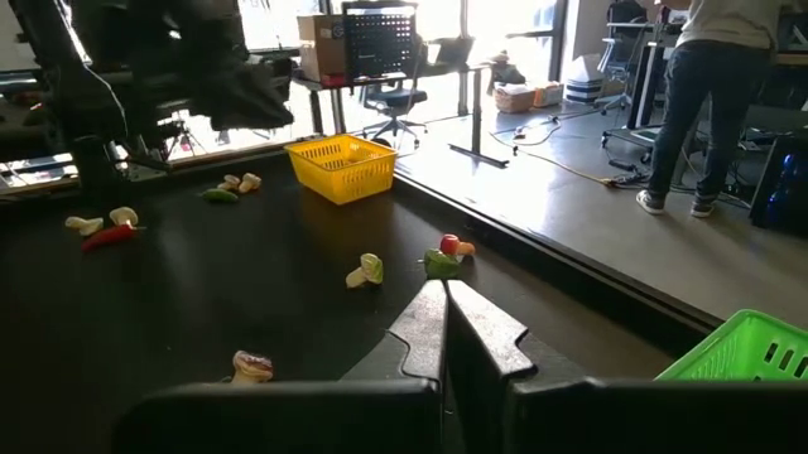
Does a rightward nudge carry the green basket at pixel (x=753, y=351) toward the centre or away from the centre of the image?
Away from the centre

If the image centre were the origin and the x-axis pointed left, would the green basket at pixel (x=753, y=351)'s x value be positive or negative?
Negative

